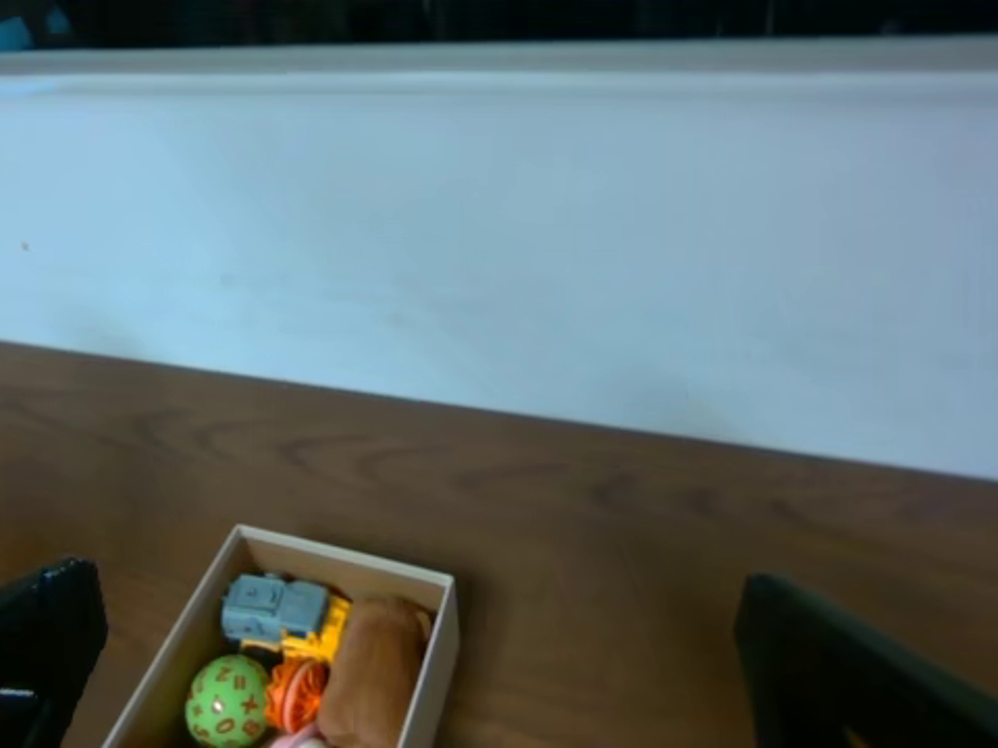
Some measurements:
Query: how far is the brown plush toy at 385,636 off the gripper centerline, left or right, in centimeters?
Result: From here, 2.2 cm left.
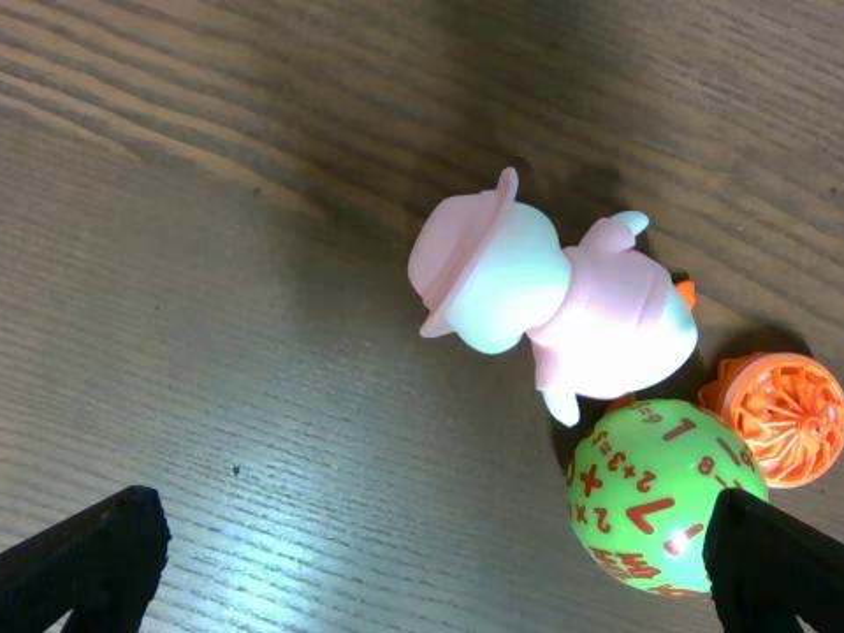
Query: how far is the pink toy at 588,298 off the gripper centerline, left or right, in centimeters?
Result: From here, 5.4 cm right.
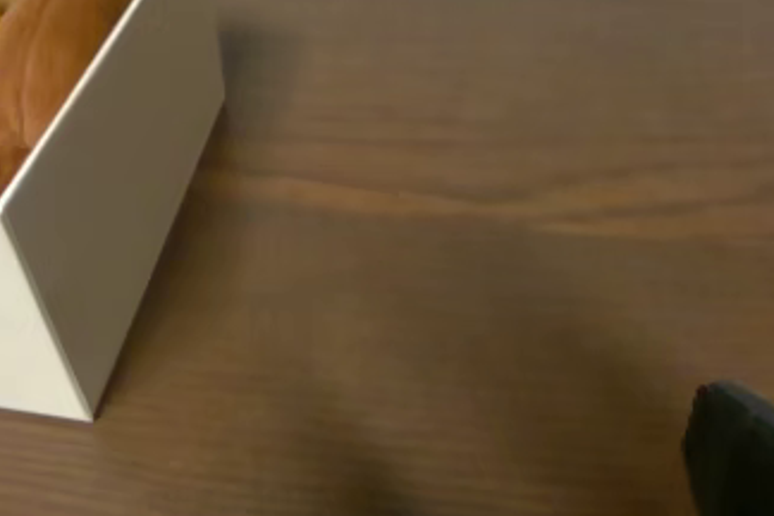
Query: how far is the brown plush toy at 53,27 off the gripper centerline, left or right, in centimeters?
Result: From here, 10.0 cm left.
